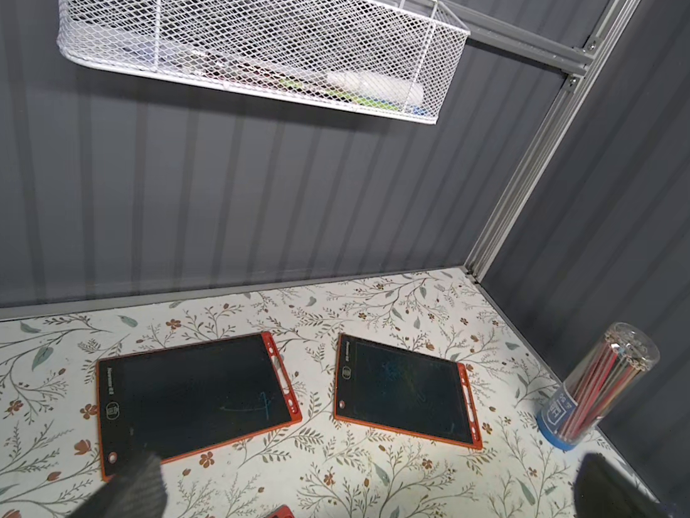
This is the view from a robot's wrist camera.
The estimated length of the tablet located at column 401, row 390 is 0.222m.
The tablet located at column 401, row 390 is at a depth of 0.637m.
